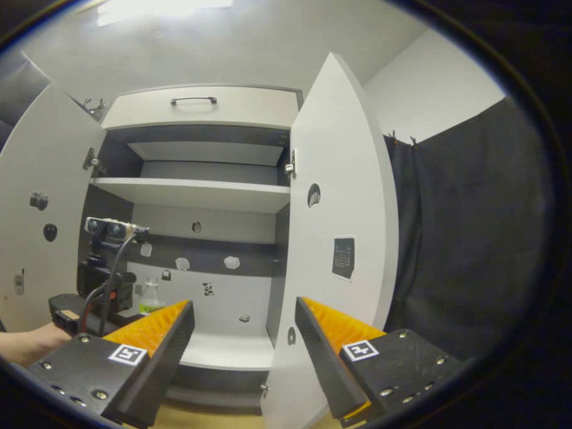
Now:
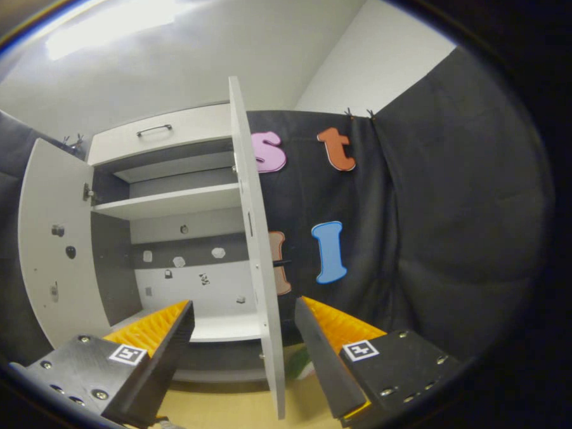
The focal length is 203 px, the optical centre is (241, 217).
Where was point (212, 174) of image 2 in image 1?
[245, 170]
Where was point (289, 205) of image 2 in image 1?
hidden
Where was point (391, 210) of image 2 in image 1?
[415, 244]
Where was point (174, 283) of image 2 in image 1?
[171, 287]
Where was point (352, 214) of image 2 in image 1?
hidden
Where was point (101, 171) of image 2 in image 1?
[114, 138]
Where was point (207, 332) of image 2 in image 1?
[201, 349]
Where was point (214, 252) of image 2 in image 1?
[227, 260]
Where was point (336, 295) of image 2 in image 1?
hidden
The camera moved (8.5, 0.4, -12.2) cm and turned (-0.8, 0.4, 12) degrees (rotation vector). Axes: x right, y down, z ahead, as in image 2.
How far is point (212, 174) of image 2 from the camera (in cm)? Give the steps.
Same point in image 1: (245, 170)
Lens distortion: too large to triangulate
Depth ≈ 81.1 cm
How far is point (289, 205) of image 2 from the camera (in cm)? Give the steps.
Same point in image 1: hidden, so can't triangulate
Depth ≈ 87.4 cm
